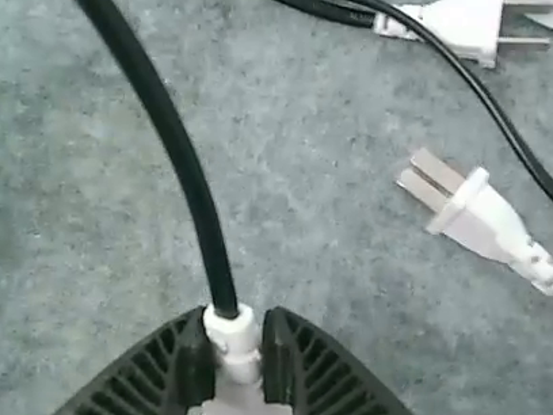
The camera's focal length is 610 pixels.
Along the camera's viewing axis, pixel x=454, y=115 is 17.3 cm out.
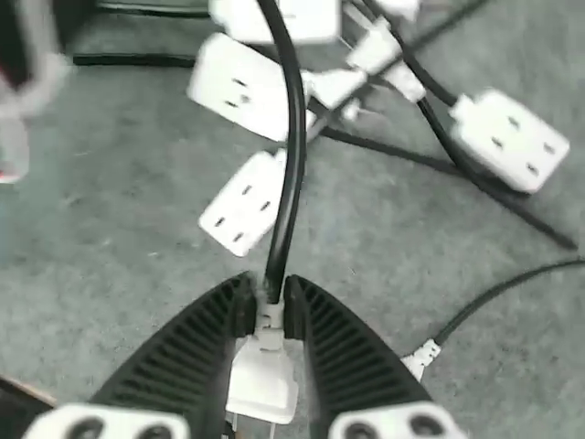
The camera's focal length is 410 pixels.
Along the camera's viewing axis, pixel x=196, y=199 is 23.0 cm out.
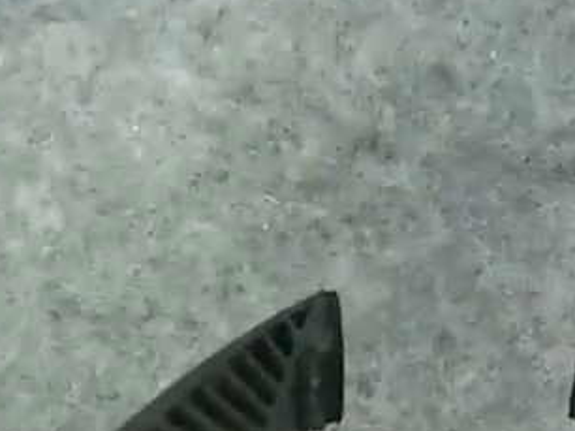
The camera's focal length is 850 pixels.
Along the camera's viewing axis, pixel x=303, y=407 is 12.0 cm out.
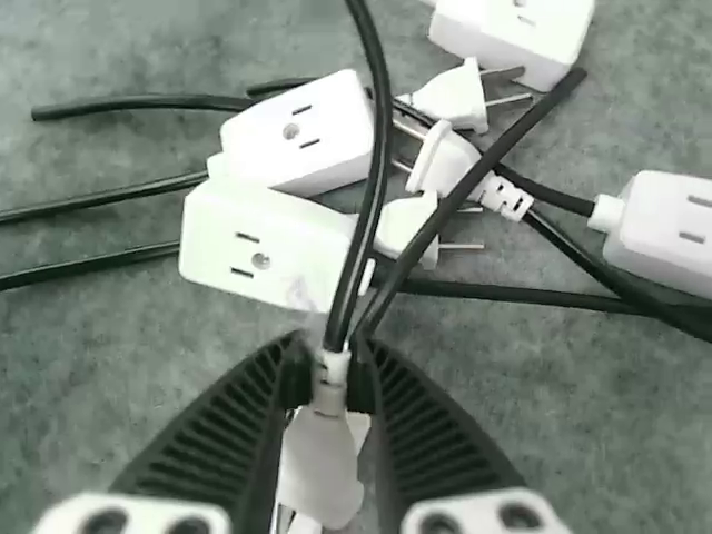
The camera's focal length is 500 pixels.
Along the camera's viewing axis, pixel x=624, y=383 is 15.2 cm out.
